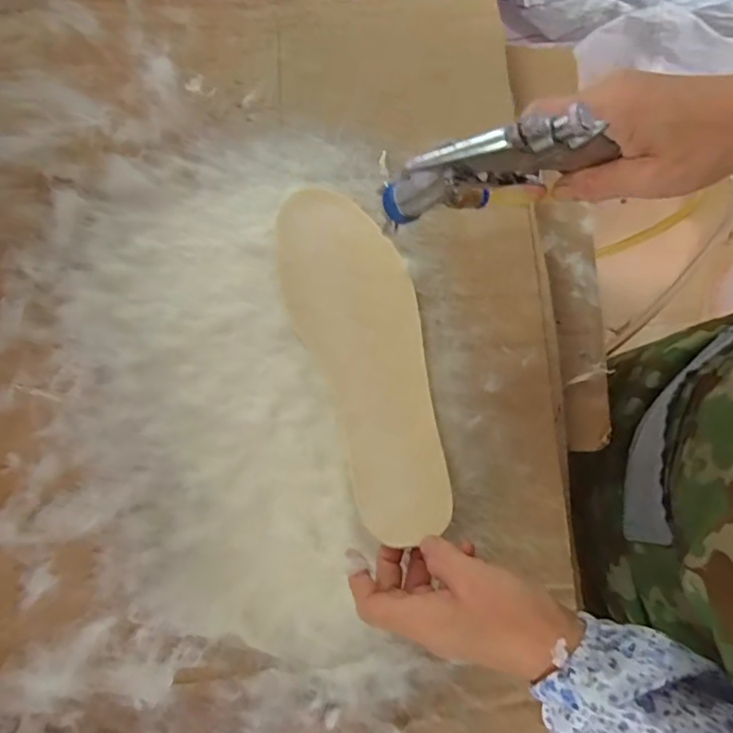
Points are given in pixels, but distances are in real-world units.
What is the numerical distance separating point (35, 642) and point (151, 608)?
2.80 inches

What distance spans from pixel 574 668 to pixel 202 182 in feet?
1.366

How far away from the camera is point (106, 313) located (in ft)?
1.380

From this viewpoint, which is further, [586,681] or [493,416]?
[493,416]

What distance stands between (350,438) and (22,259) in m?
0.276

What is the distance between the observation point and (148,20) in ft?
1.538

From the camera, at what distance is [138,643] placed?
370mm

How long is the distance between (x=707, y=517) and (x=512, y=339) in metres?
0.178

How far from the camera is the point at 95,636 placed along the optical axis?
1.200 ft

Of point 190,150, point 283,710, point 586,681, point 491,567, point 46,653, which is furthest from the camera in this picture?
point 190,150

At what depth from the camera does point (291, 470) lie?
0.400 metres

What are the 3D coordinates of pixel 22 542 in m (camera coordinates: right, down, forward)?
(-0.227, 0.116, 0.371)

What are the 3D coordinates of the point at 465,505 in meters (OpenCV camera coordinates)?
(0.071, 0.100, 0.404)

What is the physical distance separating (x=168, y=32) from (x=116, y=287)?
0.226 meters

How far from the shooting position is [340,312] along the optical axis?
416mm

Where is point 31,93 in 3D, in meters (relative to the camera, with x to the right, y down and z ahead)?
(-0.267, -0.218, 0.448)

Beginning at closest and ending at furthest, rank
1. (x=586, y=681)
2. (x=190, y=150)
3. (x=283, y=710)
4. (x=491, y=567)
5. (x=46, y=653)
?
(x=586, y=681), (x=491, y=567), (x=46, y=653), (x=283, y=710), (x=190, y=150)

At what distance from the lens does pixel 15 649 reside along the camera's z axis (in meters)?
0.359

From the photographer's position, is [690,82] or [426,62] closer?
[690,82]

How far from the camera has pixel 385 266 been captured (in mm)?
425

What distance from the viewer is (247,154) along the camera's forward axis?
1.496ft

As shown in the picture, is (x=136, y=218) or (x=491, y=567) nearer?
(x=491, y=567)

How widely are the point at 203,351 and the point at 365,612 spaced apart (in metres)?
0.217
